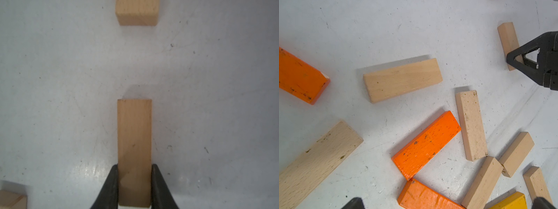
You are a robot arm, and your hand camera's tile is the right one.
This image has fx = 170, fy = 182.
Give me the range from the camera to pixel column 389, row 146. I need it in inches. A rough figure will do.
8 inches

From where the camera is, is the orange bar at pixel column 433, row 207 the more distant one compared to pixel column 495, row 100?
nope

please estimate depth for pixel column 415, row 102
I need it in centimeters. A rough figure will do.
22 centimeters

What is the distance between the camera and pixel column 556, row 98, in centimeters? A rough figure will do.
32 centimeters

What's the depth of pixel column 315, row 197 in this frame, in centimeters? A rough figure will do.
18 centimeters

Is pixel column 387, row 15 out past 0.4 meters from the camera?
nope

